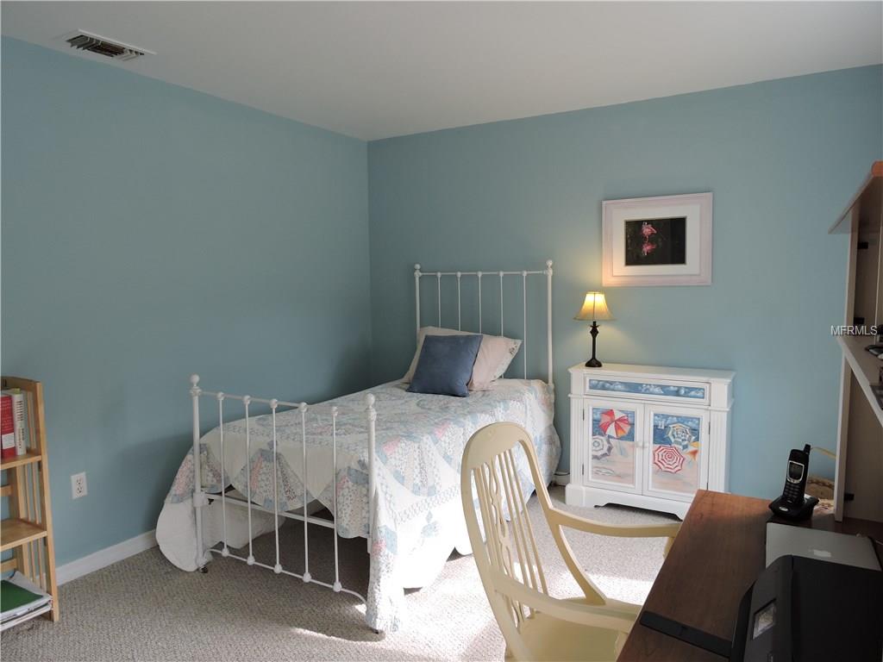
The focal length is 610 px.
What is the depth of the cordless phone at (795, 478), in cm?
170.6
